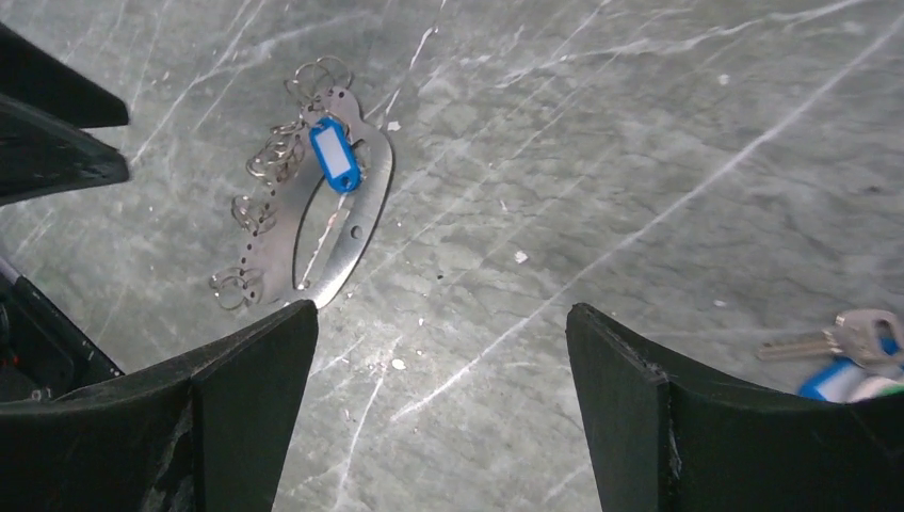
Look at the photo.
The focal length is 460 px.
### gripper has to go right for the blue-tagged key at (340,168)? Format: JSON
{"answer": false}

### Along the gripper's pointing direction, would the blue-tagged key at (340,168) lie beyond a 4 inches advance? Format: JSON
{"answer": true}

